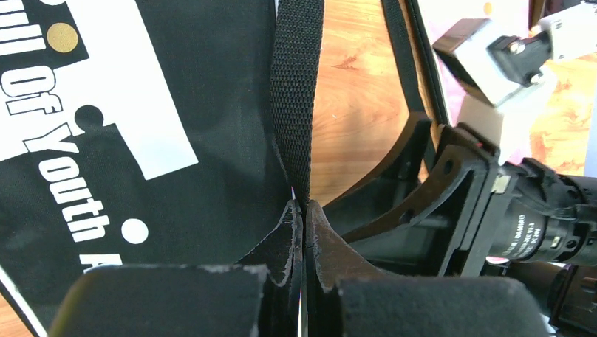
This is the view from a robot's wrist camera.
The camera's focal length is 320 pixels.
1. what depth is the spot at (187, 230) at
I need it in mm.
210 mm
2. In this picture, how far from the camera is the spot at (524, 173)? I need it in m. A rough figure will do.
0.18 m
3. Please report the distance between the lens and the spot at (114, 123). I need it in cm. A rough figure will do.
18 cm
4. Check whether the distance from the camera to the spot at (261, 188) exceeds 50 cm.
nope
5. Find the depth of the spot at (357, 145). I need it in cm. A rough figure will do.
27 cm
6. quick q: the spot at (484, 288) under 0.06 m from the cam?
yep
